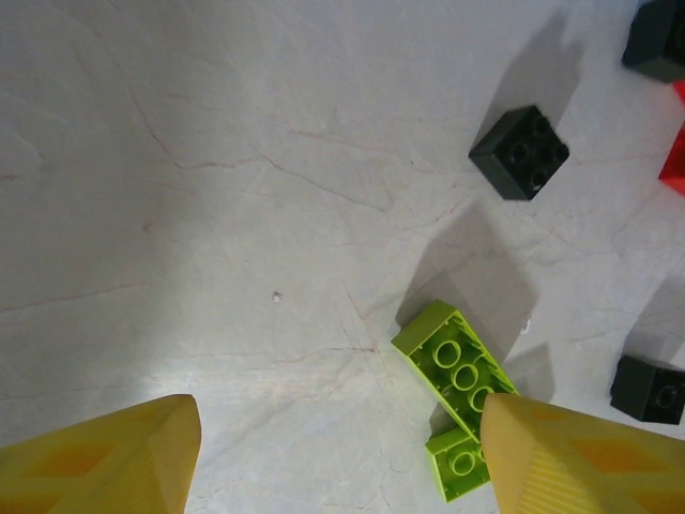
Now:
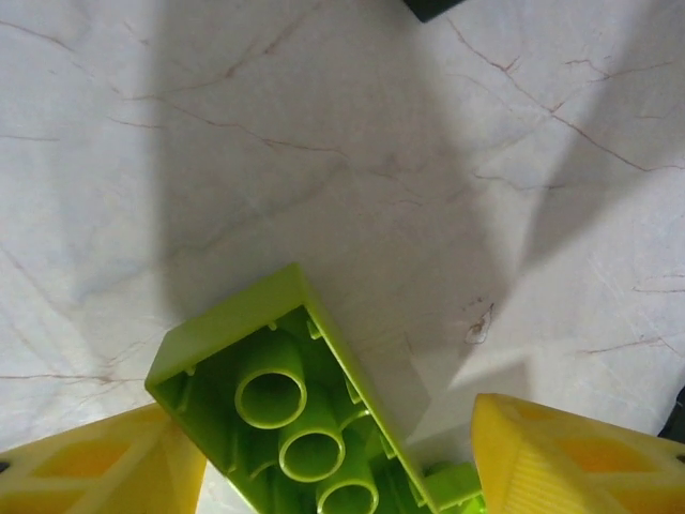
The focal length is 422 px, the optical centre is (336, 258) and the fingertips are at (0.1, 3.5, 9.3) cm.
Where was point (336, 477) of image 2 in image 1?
[479, 387]
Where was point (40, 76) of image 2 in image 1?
[373, 222]
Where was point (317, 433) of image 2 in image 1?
[465, 366]
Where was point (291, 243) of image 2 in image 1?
[452, 286]
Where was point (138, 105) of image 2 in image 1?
[404, 232]
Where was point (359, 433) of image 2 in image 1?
[482, 363]
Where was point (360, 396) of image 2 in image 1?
[480, 346]
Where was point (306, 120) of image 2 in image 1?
[462, 236]
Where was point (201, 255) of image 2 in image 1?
[418, 290]
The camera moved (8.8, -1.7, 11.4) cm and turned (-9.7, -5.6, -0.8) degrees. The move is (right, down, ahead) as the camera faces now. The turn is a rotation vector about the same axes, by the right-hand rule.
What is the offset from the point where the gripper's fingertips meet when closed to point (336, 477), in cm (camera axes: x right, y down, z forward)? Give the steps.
Match in image 1: (479, 387)
Lens distortion: small
Without the rotation = (479, 387) rotated by (9.7, 5.6, 0.8) degrees = (519, 318)
Shift in x = 519 − 336 = 183 px
Pixels from centre = 519 − 336 = 183 px
Depth = (focal length × move right − pixels from centre × move ahead) / shift = (422 × 8.8 − 183 × 11.4) / 183 = (3713.6 − 2086.2) / 183 = 1627.4 / 183 = 8.9 cm
Right of the camera = (x − centre x) × depth / focal length = (336 − 336) × 8.9 / 422 = 0.0 cm
Down from the camera = (y − centre y) × depth / focal length = (477 − 258) × 8.9 / 422 = 4.6 cm
Offset = (right, down, depth) − fingertips = (0.0, 4.6, 8.9) − (0.1, 3.5, 9.3) = (-0.1, 1.1, -0.4) cm
Between the fingers? yes
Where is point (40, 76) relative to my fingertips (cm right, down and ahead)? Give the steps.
Match in image 1: (373, 222)
Lens distortion: small
Without the rotation = (373, 222) rotated by (9.7, 5.6, 0.8) degrees = (418, 148)
Shift in x = 418 − 40 = 378 px
Pixels from centre = 418 − 336 = 82 px
Depth = (focal length × move right − pixels from centre × move ahead) / shift = (422 × 8.8 − 82 × 11.4) / 378 = (3713.6 − 934.8) / 378 = 2778.8 / 378 = 7.4 cm
Right of the camera = (x − centre x) × depth / focal length = (40 − 336) × 7.4 / 422 = -5.2 cm
Down from the camera = (y − centre y) × depth / focal length = (76 − 258) × 7.4 / 422 = -3.2 cm
Offset = (right, down, depth) − fingertips = (-5.2, -3.2, 7.4) − (0.1, 3.5, 9.3) = (-5.3, -6.7, -1.9) cm
Between the fingers? no
